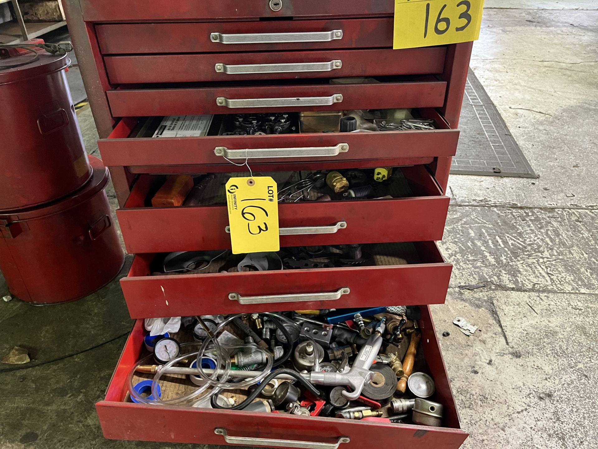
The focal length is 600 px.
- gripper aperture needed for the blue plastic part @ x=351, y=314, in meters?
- 0.021 m
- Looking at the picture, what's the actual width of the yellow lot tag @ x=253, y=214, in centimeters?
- 7.8 cm
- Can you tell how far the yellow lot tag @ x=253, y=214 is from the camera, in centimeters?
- 95.3 cm
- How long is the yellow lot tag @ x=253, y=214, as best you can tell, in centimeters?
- 11.9 cm
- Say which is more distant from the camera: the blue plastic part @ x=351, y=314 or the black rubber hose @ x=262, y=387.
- The blue plastic part
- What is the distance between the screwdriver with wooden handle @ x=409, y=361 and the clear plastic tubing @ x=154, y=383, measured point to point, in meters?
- 0.476 m
